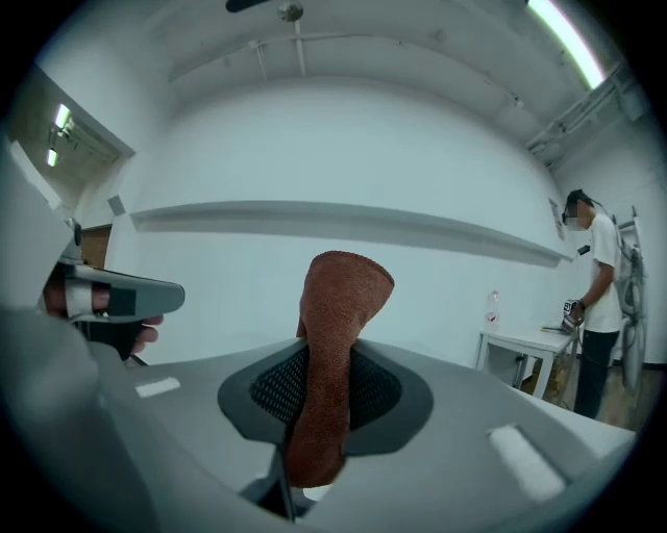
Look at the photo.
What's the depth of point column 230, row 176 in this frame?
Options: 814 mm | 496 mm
814 mm

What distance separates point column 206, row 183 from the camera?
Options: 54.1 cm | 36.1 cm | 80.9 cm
80.9 cm

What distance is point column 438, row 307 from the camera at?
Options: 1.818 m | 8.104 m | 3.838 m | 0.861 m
0.861 m

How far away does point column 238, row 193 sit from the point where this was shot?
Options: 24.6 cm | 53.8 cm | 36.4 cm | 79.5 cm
79.5 cm

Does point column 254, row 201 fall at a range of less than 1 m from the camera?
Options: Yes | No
Yes

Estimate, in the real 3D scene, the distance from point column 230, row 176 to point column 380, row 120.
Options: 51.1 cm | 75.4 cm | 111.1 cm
111.1 cm

